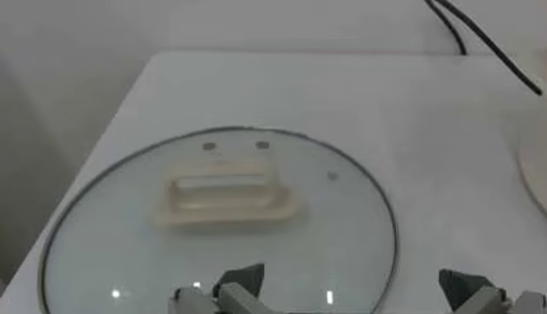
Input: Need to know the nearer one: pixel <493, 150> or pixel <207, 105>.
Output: Pixel <493, 150>.
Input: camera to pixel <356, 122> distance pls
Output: 0.492 m.
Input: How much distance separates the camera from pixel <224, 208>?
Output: 0.344 m.
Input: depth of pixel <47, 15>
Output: 0.631 m.
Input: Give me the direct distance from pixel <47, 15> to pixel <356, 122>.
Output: 0.448 m.
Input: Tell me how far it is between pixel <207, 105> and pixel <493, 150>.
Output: 0.332 m.
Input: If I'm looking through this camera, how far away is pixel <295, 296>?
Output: 0.315 m.
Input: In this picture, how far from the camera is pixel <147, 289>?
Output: 0.324 m.
